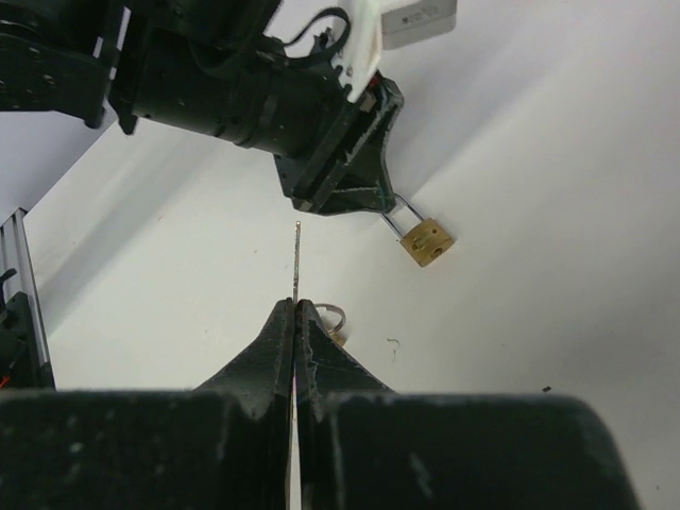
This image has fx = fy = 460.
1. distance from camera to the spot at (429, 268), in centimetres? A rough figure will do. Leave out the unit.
34
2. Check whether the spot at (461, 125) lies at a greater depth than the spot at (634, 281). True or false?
true
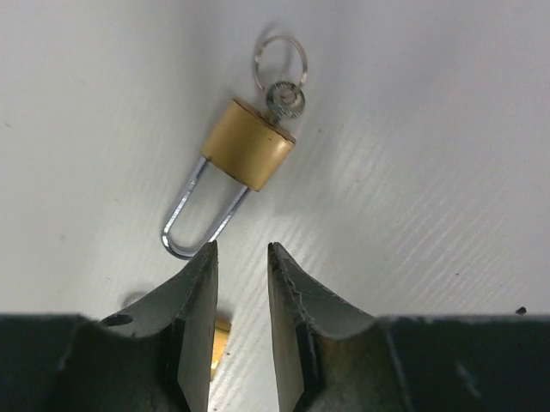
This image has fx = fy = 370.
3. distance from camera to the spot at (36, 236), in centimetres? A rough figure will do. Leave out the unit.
18
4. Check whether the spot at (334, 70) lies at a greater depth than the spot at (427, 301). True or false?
false
